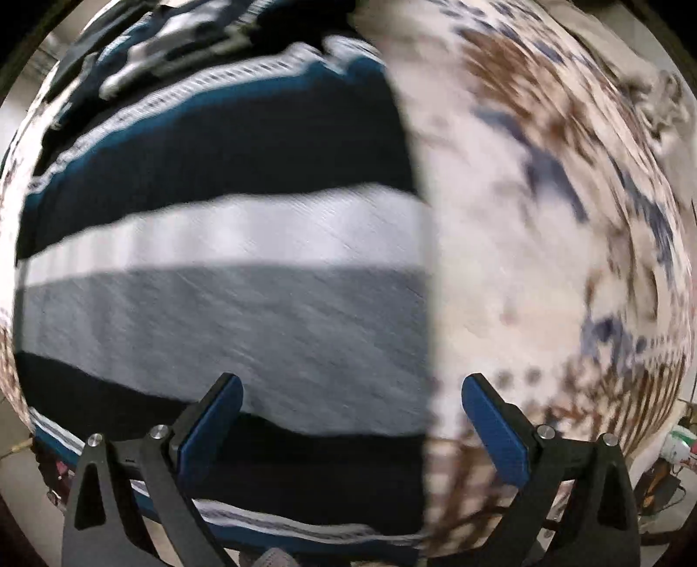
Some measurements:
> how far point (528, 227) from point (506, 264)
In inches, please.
1.5 inches
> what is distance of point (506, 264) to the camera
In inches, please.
6.5 inches
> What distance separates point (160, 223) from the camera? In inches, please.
6.3 inches
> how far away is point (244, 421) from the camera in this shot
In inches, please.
5.8 inches
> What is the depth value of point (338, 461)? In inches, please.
5.8 inches
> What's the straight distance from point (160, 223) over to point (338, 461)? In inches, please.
8.3 inches
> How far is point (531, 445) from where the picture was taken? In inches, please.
2.3 inches
